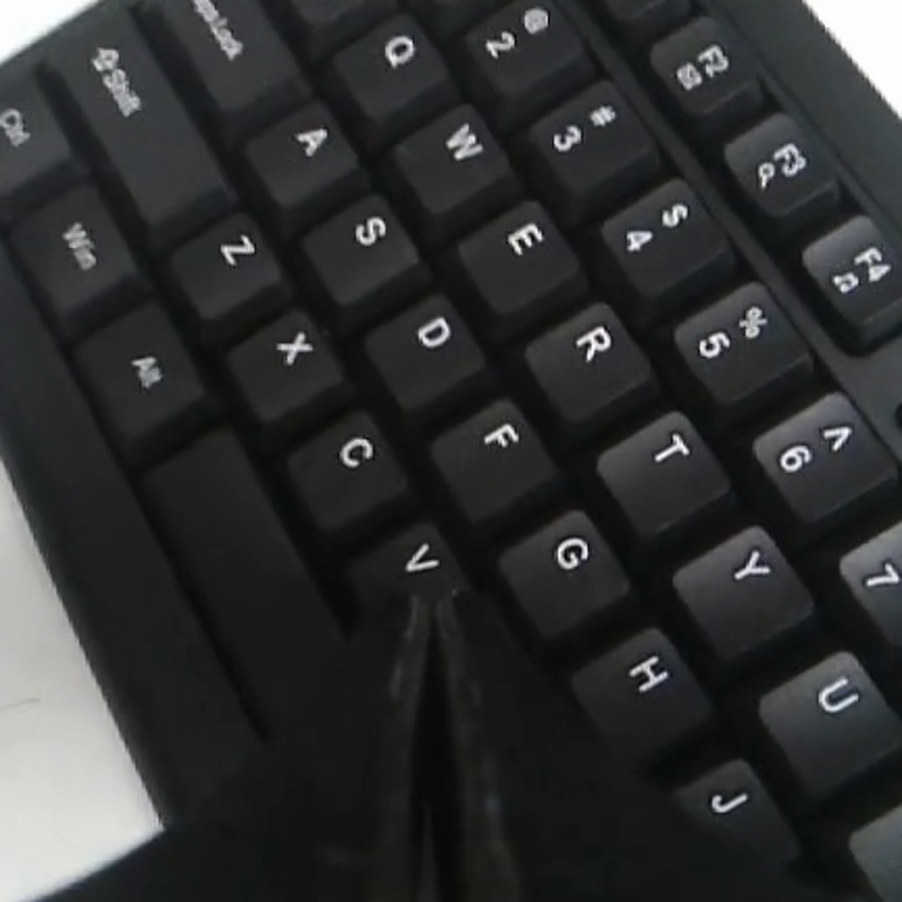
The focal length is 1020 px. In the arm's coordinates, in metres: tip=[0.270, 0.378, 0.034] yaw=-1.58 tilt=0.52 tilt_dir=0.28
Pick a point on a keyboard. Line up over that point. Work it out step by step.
Keyboard: pixel (565, 298)
Spot straight below the gripper: (448, 706)
Gap right in the image ≈ 0.015 m
Gap up in the image ≈ 0.057 m
Image right, in the arm's axes = (cos(yaw), sin(yaw)) = (cos(-1.58), sin(-1.58)) = (-0.009, -1.000)
Image up, in the arm's axes = (-sin(yaw), cos(yaw)) = (1.000, -0.009)
Move = gap right × image right + gap up × image up = 0.015 × (-0.009, -1.000) + 0.057 × (1.000, -0.009) = (0.057, -0.016) m
New position = tip + move = (0.270, 0.378) + (0.057, -0.016) = (0.327, 0.362) m
Length of the move = √(0.057² + (-0.016)²) = 0.059 m
Lined up before moving (within 0.02 m)? 0.059 ≥ 0.02, so no
